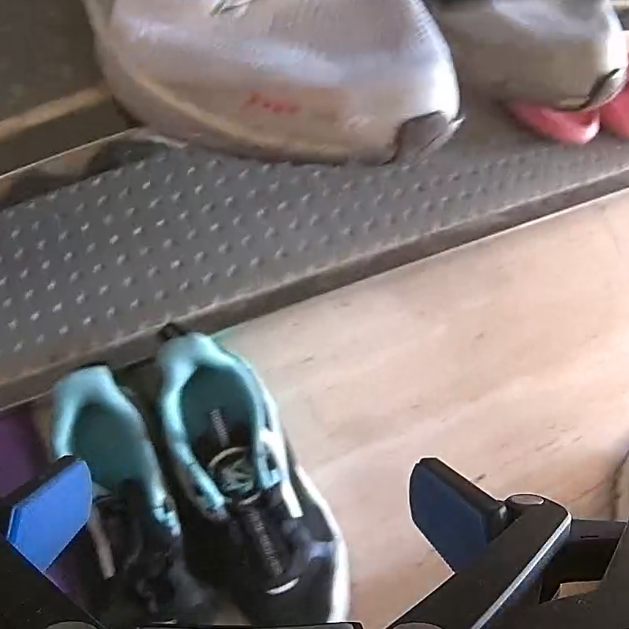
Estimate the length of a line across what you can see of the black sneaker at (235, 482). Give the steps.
Physical size ~ 8.9 cm
Opposite edges: (176, 494), (301, 469)
Apparent size = sqrt((301 - 176)**2 + (494 - 469)**2) = 127 px
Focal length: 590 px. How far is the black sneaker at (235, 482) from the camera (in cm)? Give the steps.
Distance = focal length * physical size / apparent size = 590 * 8.9 / 127 = 41.3 cm
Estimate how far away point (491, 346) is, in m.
0.499
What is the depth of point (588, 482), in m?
0.462
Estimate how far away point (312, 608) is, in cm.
38.2
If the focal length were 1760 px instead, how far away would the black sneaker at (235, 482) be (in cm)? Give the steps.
Distance = focal length * physical size / apparent size = 1760 * 8.9 / 127 = 123.3 cm
